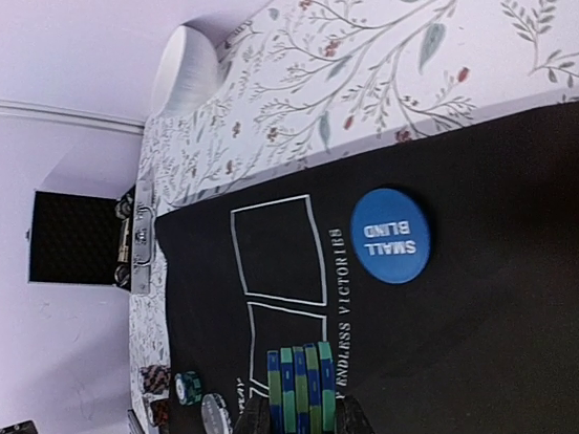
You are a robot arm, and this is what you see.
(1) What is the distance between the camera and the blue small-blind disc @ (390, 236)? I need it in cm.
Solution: 17
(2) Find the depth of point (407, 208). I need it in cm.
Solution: 16
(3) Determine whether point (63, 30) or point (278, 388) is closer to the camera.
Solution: point (278, 388)
